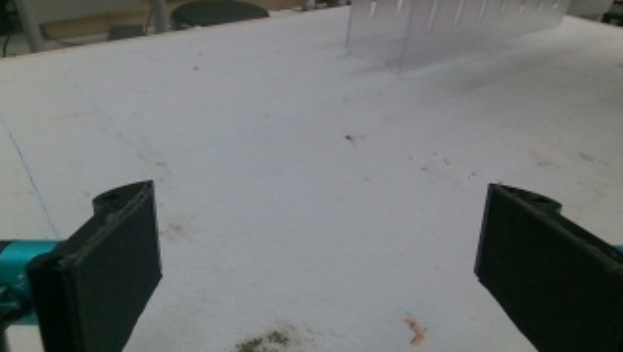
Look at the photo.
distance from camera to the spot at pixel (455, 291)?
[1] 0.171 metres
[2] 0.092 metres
[1]
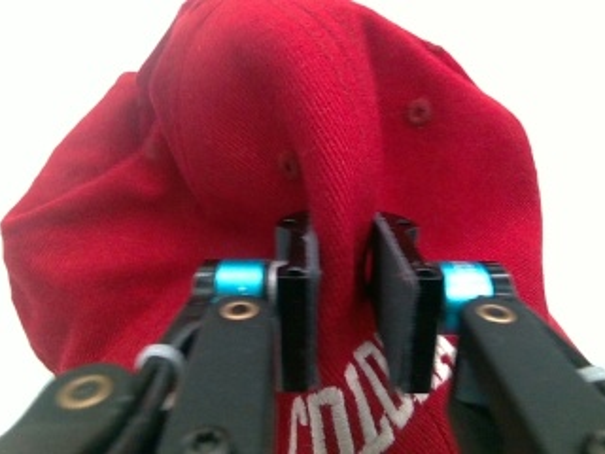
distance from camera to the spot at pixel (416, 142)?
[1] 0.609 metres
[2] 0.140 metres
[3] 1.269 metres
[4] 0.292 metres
[2]
